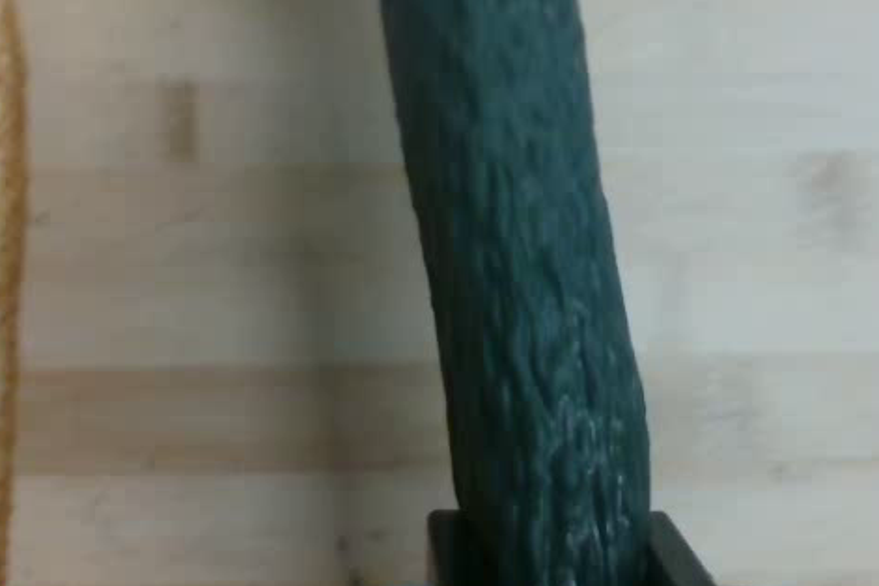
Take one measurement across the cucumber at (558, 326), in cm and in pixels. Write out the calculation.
True size ≈ 2.6 cm
Edge pixels: (440, 345), (626, 316)
Size in pixels = √((626 − 440)² + (345 − 316)²) = 188 px
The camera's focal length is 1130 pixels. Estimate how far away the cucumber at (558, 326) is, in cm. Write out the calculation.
Depth = focal length × true size / size in pixels = 1130 × 2.6 / 188 = 15.6 cm
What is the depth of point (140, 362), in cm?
25.5
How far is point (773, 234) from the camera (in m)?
0.26
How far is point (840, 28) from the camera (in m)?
0.28
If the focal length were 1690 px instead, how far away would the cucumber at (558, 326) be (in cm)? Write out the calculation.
Depth = focal length × true size / size in pixels = 1690 × 2.6 / 188 = 23.4 cm
